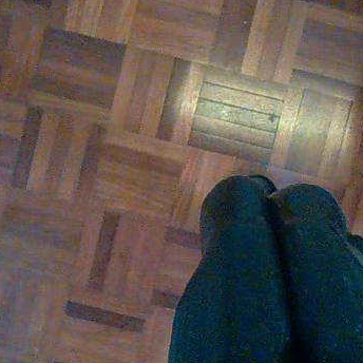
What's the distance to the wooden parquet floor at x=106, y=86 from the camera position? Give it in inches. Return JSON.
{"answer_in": 25.8}
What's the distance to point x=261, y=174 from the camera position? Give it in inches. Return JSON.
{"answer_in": 24.8}
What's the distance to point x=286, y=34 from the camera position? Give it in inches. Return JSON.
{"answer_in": 24.2}
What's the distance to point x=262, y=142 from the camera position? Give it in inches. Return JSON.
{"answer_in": 24.8}
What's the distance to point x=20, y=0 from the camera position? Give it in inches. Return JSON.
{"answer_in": 26.1}
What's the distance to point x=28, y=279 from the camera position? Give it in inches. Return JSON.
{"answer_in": 27.1}
